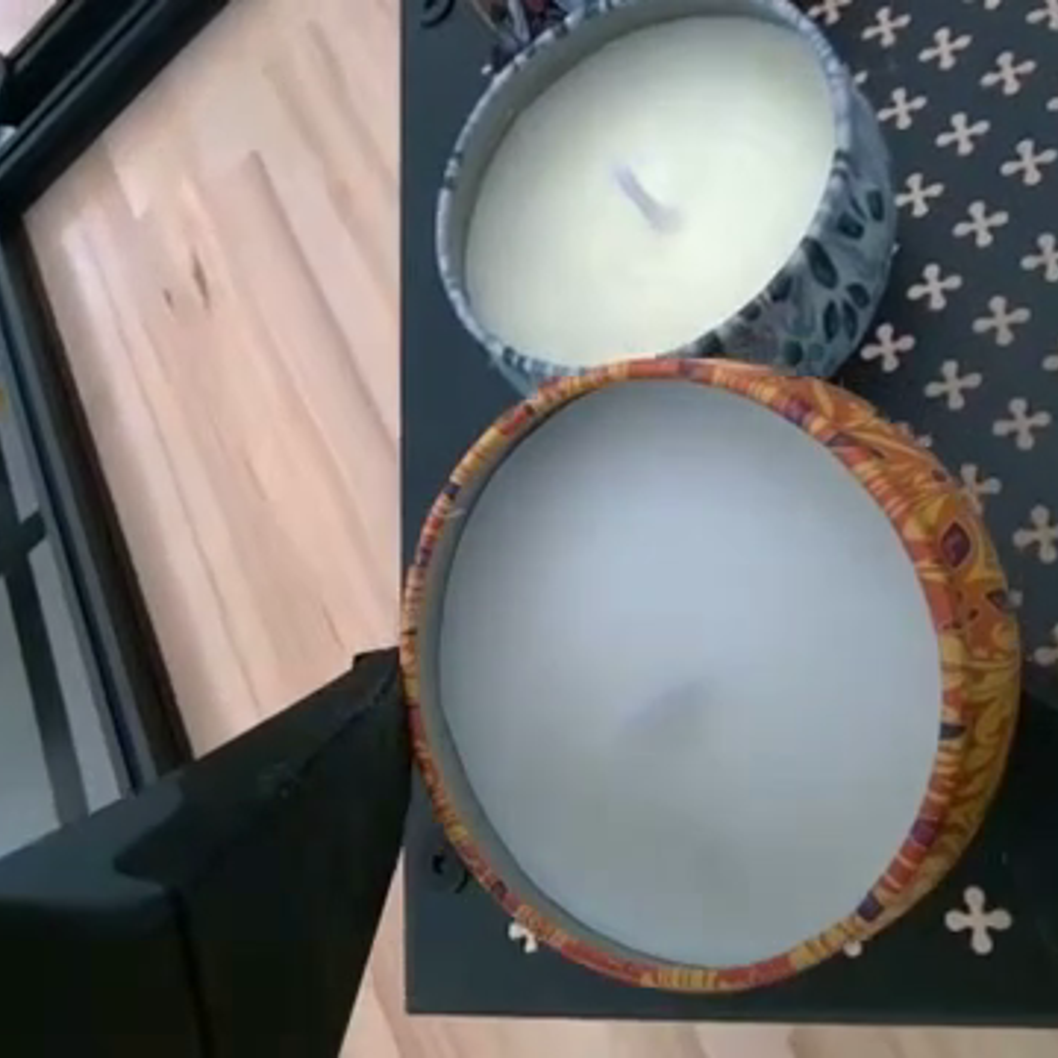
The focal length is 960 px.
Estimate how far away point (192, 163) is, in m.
0.448
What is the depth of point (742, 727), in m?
0.089
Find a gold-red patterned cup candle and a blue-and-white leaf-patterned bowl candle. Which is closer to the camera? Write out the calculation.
Gold-red patterned cup candle: pixel (709, 642), depth ≈ 9.1 cm
Blue-and-white leaf-patterned bowl candle: pixel (671, 210), depth ≈ 12.2 cm
Depths: 9.1 < 12.2
Closer: gold-red patterned cup candle
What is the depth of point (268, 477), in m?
0.379
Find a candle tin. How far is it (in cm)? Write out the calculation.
Pixel: (924, 504)
Endpoints: (709, 360), (709, 991)
Size in the image = 991 - 360 = 631 px
True size ≈ 5.8 cm
Depth = focal length · true size / size in the image = 960 · 5.8 / 631 = 8.8 cm
